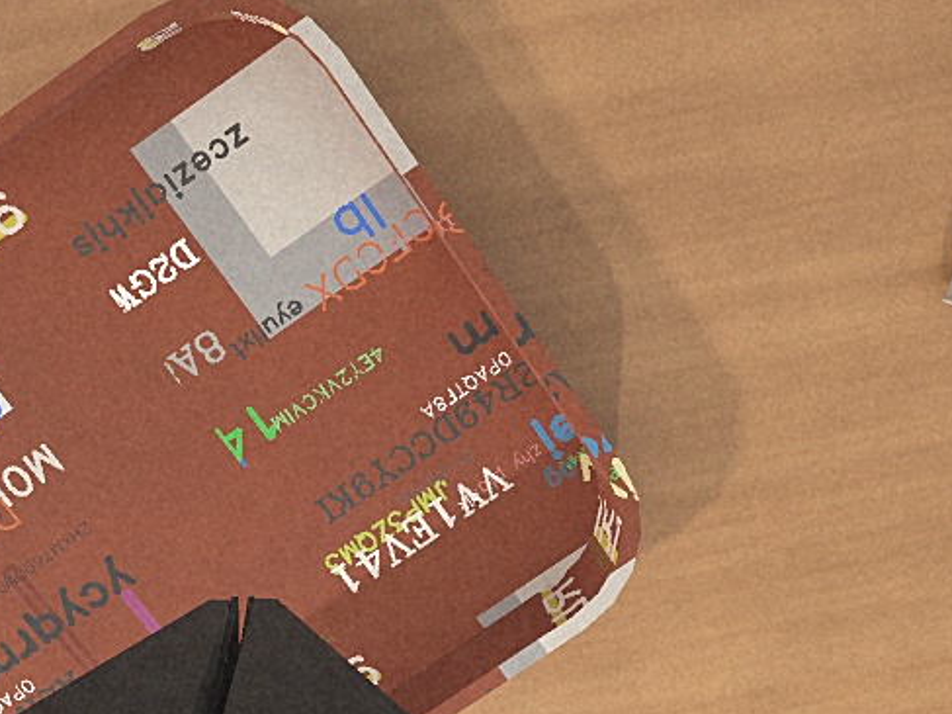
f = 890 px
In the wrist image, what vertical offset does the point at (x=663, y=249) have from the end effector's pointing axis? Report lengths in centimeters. 2.9 up
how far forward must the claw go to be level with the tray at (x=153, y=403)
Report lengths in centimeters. 12.2
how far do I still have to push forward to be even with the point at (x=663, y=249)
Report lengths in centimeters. 12.8
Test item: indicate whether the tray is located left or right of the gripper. left
